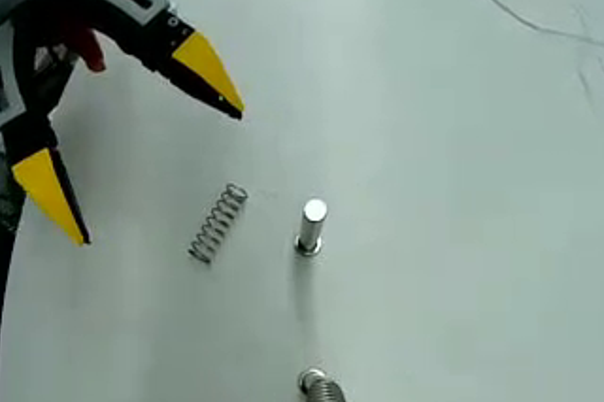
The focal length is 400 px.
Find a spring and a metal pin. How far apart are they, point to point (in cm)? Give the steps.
Spring: at (214, 229), depth ≈ 24.9 cm
Metal pin: at (314, 210), depth ≈ 20.0 cm
Gap across the image ≈ 6.7 cm
Depth gap = 24.9 - 20.0 = 4.9 cm
Distance = sqrt(gap across the image^2 + depth gap^2) = sqrt(6.7^2 + 4.9^2) = 8.3 cm
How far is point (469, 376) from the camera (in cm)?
23.9
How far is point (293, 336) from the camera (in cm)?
23.5
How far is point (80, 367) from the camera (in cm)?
21.0
